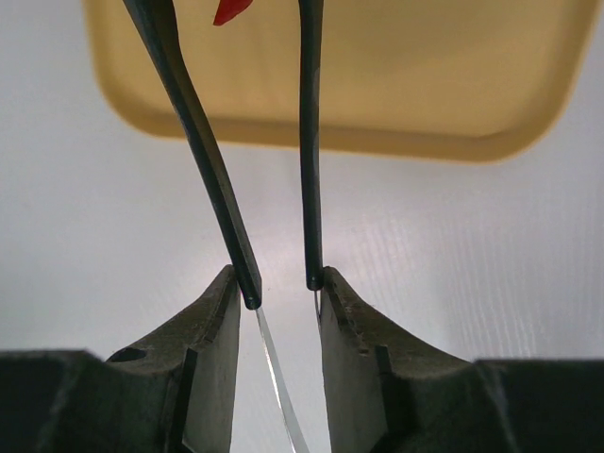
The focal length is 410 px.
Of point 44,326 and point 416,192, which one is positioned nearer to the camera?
point 416,192

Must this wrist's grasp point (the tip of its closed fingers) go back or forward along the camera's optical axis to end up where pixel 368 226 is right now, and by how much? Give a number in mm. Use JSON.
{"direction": "forward", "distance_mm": 84}

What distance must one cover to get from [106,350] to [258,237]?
0.162 m

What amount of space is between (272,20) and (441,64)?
3.19 inches

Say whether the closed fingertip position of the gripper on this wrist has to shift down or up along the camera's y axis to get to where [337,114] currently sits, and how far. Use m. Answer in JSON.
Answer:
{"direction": "up", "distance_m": 0.073}

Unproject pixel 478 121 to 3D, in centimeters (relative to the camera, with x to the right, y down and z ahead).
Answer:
(8.5, -5.1, 19.9)

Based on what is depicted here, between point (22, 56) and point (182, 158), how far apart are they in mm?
98

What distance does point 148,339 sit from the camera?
82 millimetres

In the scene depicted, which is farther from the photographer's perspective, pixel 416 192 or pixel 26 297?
pixel 26 297

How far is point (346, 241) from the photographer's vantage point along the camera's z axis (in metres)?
0.239

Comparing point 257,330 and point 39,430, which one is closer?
point 39,430

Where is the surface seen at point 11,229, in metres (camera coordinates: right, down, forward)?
(-0.193, 0.002, 0.261)

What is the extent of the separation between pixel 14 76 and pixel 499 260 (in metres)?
0.287

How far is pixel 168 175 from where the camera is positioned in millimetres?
231

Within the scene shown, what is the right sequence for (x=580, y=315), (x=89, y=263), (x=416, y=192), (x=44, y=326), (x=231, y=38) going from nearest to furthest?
(x=231, y=38) < (x=416, y=192) < (x=580, y=315) < (x=89, y=263) < (x=44, y=326)

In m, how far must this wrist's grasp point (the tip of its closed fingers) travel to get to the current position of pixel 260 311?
0.128

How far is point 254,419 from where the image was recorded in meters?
0.321

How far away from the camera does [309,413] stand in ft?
1.021

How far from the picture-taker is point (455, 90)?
0.635 ft

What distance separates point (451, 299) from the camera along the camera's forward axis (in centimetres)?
25.0

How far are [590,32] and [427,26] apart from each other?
67mm

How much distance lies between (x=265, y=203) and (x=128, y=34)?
11.0 cm

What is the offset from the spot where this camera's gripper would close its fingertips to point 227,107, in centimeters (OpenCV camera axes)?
(-3.1, -7.8, 5.9)

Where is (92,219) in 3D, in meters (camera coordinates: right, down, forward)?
(-0.132, -0.004, 0.250)

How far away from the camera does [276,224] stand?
0.239m

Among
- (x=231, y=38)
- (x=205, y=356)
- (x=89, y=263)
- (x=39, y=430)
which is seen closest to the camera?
(x=39, y=430)

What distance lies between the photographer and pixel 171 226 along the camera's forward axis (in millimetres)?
247
